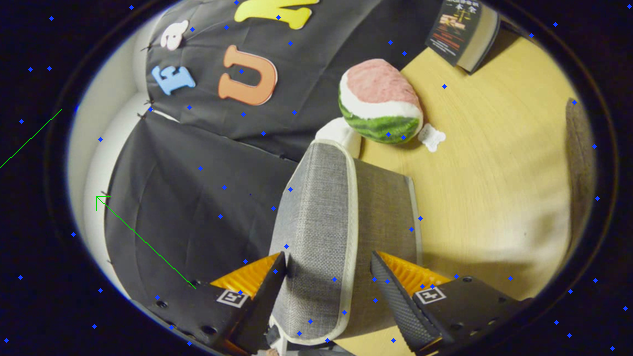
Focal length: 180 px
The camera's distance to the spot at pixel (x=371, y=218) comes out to 19.0 centimetres.
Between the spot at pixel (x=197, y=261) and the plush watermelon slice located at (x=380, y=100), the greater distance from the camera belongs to the spot at pixel (x=197, y=261).
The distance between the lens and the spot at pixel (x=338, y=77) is 56.3 centimetres.
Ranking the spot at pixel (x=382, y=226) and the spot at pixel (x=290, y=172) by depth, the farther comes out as the spot at pixel (x=290, y=172).
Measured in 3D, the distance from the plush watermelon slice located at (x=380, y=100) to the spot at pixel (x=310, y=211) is 23.1 centimetres.
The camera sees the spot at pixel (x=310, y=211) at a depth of 15.5 centimetres.
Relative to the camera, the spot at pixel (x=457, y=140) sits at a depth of 20.5 centimetres.
